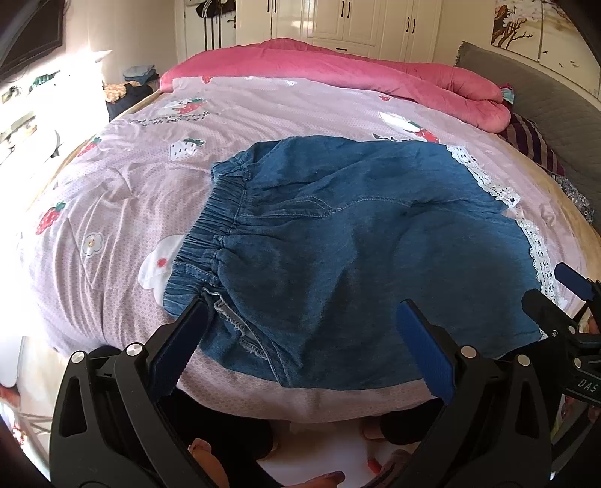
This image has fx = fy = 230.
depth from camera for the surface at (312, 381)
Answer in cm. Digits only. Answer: 13.6
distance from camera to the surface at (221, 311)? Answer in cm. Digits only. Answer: 15.2
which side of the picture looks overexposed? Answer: the left side
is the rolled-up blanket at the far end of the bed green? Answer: no, it's pink.
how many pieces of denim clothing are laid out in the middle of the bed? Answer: just one
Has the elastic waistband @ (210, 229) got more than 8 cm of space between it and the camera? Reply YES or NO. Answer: YES
